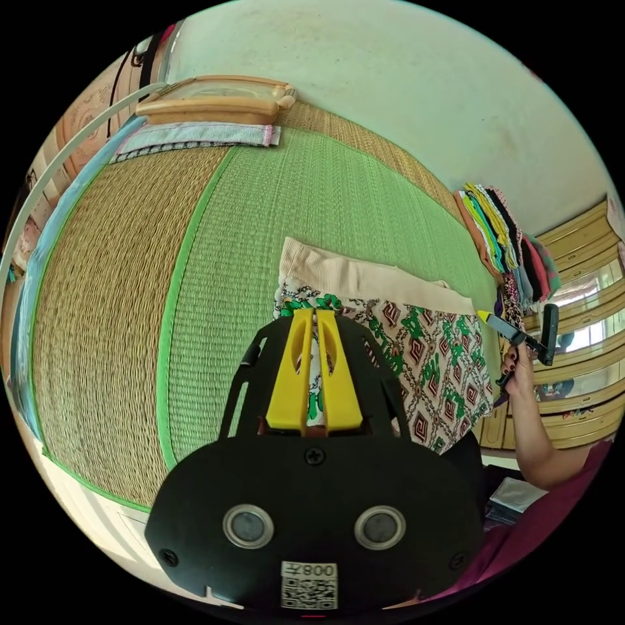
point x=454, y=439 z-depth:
333 mm
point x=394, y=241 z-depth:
415 mm
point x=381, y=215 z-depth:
422 mm
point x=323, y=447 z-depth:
49 mm
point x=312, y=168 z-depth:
367 mm
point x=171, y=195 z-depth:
223 mm
